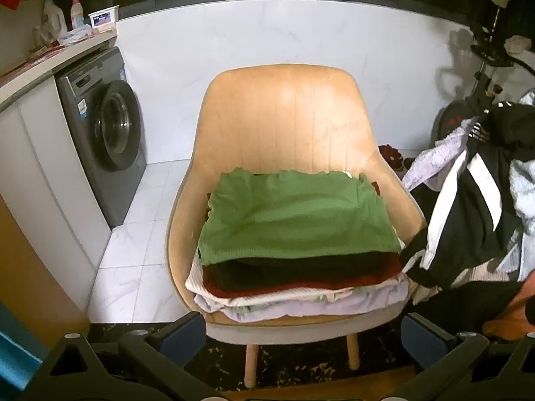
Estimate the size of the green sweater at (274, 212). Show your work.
Physical size ≈ 31.7 cm
Edge pixels: (208, 217), (385, 205)
Size in the image = √((385 − 208)² + (217 − 205)²) = 177 px
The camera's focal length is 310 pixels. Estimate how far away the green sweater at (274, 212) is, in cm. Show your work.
Depth = focal length × physical size / size in the image = 310 × 31.7 / 177 = 55.5 cm
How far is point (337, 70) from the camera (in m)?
0.660
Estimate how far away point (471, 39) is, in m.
1.257
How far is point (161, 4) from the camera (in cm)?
102.3
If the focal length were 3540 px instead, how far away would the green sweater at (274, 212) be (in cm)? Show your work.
Depth = focal length × physical size / size in the image = 3540 × 31.7 / 177 = 634.0 cm
